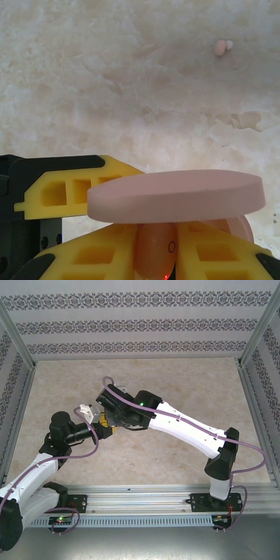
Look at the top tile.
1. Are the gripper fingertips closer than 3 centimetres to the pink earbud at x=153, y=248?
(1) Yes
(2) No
1
